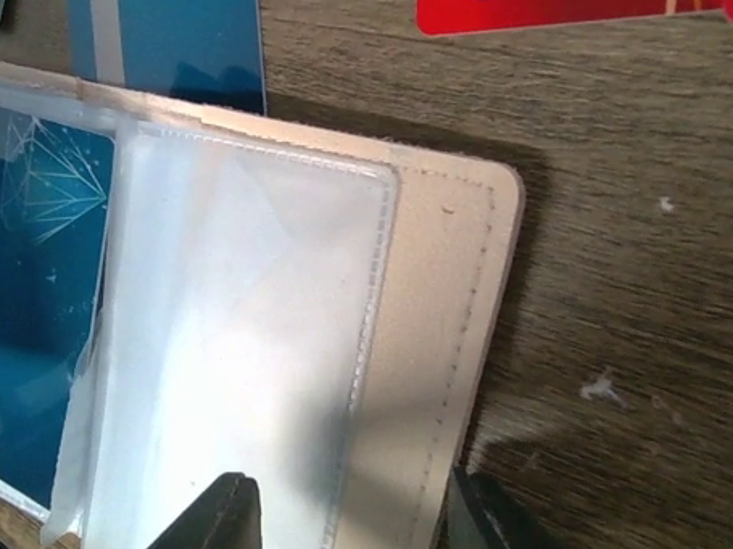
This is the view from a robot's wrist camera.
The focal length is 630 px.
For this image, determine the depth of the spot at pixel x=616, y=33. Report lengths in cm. 8.3 cm.
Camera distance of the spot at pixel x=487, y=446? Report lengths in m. 0.096 m.
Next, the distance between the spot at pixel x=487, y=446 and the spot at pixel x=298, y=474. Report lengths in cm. 3.4 cm.
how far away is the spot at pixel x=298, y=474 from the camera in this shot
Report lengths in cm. 10.8 cm.
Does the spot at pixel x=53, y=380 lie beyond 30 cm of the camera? No.
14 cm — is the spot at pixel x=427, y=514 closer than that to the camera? Yes.
